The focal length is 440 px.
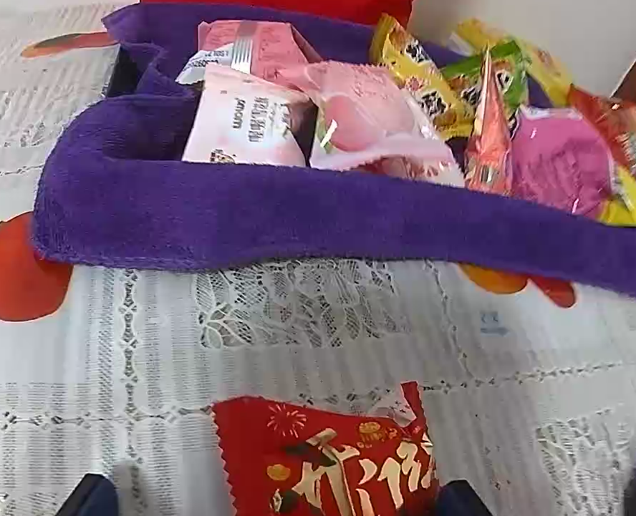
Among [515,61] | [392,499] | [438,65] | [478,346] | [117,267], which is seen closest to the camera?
[392,499]

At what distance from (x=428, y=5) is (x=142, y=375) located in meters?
0.51

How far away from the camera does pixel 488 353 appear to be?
0.554ft

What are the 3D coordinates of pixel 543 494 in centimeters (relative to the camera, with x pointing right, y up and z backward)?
(8.7, -8.2, -13.1)

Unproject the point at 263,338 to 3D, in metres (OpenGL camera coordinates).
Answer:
(-0.018, -0.027, -0.145)

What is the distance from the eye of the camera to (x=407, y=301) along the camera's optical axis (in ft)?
0.57

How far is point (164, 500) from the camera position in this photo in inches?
3.89

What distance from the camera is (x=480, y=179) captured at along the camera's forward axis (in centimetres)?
21.2

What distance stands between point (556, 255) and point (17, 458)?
0.801 feet

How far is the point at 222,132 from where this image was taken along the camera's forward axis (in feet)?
0.54

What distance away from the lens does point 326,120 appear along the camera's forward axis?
6.36 inches

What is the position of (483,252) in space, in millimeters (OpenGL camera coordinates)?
(75, 5, -192)

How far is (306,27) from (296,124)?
0.17 metres

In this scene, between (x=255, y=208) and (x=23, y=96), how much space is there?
7.49 inches

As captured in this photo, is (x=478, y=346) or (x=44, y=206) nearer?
(x=44, y=206)

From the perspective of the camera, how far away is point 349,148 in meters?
0.16

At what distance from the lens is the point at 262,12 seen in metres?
0.28

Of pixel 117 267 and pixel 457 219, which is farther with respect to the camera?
pixel 457 219

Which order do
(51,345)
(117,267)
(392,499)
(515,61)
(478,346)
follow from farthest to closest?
(515,61) > (478,346) > (117,267) > (51,345) > (392,499)

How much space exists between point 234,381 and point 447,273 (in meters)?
0.11

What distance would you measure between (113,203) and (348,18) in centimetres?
29.2

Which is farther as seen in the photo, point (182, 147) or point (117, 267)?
point (182, 147)

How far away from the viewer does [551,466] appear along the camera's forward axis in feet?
0.46
